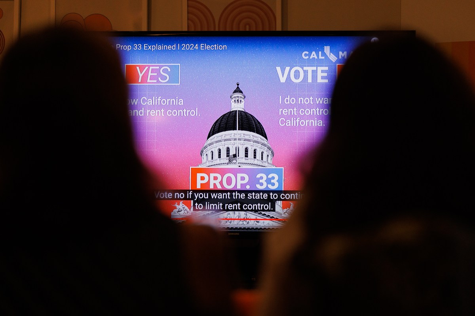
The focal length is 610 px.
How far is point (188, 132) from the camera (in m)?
2.112
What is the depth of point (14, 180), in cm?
121.6
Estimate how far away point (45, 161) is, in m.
1.219
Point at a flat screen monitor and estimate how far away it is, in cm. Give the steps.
Pixel: (231, 118)
Edge pixels: (143, 161), (409, 31)
Size in the image = √((409 - 143)² + (161 - 31)²) = 296 px
True size ≈ 102.0 cm
Distance from the camera = focal length × true size / size in the image = 610 × 102.0 / 296 = 210.2 cm
